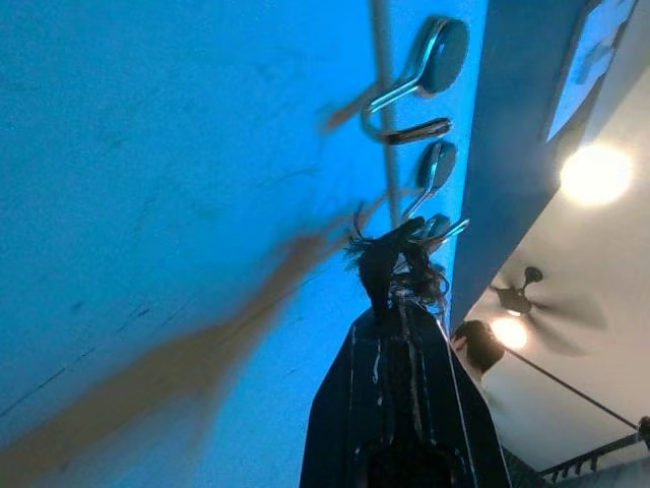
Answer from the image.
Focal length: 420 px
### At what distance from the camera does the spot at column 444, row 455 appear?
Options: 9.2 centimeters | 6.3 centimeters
6.3 centimeters

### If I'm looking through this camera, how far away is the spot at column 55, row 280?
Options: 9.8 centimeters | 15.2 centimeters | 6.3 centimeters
6.3 centimeters

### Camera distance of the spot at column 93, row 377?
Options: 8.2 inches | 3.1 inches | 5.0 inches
3.1 inches

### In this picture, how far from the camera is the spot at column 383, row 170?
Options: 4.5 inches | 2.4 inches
4.5 inches

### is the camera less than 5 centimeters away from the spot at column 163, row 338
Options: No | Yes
No

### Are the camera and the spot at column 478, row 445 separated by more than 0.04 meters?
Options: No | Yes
Yes

